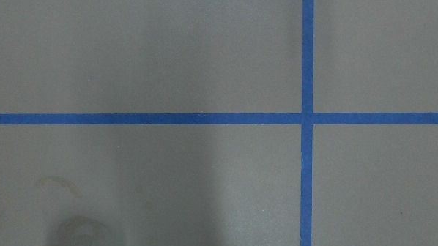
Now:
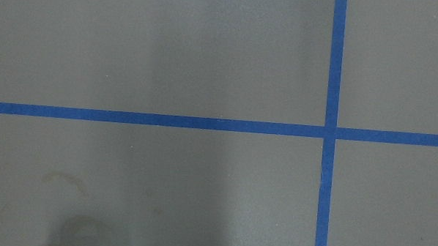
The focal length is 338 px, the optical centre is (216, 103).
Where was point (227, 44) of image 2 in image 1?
[202, 40]
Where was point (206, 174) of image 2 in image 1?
[191, 167]
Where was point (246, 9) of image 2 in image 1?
[218, 5]
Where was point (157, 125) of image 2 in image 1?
[141, 124]
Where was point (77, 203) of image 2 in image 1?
[71, 205]
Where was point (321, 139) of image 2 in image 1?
[299, 125]
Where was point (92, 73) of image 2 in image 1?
[74, 79]
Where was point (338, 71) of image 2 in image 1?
[310, 58]
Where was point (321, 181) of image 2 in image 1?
[302, 166]
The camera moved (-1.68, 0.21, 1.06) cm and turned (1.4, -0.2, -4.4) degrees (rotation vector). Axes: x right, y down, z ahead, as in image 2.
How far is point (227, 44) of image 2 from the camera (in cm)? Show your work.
Match in image 1: (202, 40)
Lens distortion: small
With the camera's turn undone = (202, 40) rotated by (-1.4, 0.2, 4.4) degrees = (208, 48)
Parallax in x = 208 - 227 = -19 px
Pixels from centre = 208 - 216 = -8 px
Depth = (focal length * move right - pixels from centre * move ahead) / parallax = (338 * (-1.68) - (-8) * 1.06) / (-19) = (-567.84 - (-8.48)) / (-19) = -559.36 / (-19) = 29.4 cm
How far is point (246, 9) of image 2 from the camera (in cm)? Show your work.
Match in image 1: (218, 5)
Lens distortion: small
With the camera's turn undone = (218, 5) rotated by (-1.4, 0.2, 4.4) degrees = (226, 14)
Parallax in x = 226 - 246 = -20 px
Pixels from centre = 226 - 216 = 10 px
Depth = (focal length * move right - pixels from centre * move ahead) / parallax = (338 * (-1.68) - 10 * 1.06) / (-20) = (-567.84 - 10.6) / (-20) = -578.44 / (-20) = 28.9 cm
